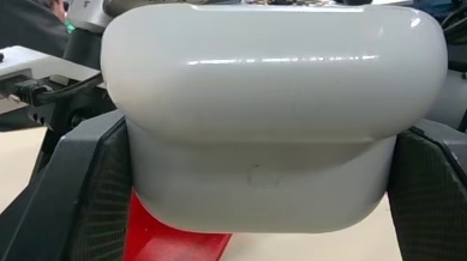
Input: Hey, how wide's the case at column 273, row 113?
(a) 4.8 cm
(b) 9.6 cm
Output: a
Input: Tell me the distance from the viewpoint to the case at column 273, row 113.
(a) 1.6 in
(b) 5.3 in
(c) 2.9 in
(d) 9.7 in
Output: c
